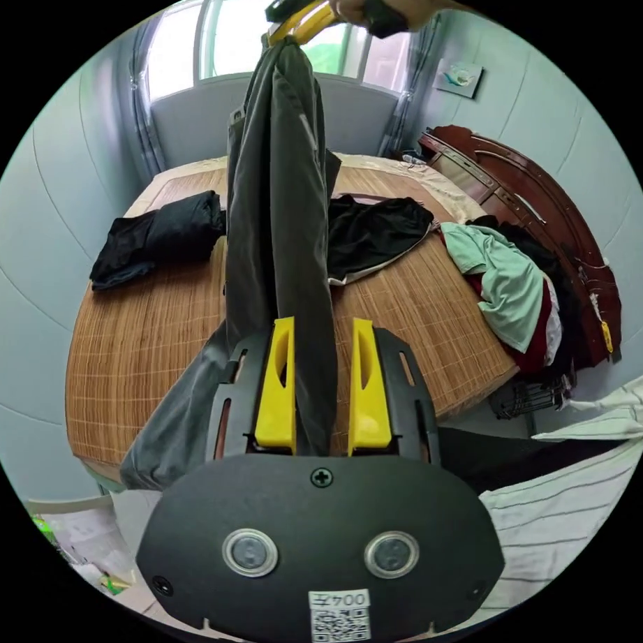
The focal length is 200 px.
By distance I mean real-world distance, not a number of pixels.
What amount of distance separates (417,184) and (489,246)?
3.189ft

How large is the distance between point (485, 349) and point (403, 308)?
1.206 feet

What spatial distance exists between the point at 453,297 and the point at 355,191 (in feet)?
2.400

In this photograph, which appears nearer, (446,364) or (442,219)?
(446,364)

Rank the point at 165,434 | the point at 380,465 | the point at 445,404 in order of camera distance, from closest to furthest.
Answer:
the point at 380,465
the point at 165,434
the point at 445,404

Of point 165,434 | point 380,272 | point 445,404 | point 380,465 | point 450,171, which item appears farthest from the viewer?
point 450,171

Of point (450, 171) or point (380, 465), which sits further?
point (450, 171)

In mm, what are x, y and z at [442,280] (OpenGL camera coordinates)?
(487, 167, -693)

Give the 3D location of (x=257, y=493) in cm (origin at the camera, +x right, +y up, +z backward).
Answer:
(-1.8, -4.8, -4.0)

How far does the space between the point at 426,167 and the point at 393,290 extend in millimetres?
2036

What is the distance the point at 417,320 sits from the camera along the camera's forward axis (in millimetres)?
577

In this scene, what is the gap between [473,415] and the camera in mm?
1026

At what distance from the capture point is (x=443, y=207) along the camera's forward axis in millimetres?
1114

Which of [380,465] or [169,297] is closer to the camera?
[380,465]

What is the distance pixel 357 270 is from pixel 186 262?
578mm

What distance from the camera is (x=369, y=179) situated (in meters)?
1.069

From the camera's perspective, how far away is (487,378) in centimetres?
51.3

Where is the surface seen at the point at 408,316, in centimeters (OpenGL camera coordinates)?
(27.2, 1.6, -57.8)

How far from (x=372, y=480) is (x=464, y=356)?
676 millimetres

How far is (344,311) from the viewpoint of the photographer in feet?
1.809

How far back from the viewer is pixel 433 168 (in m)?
1.574

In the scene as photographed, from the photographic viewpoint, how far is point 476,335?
23.19 inches

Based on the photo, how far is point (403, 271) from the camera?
67.3 centimetres
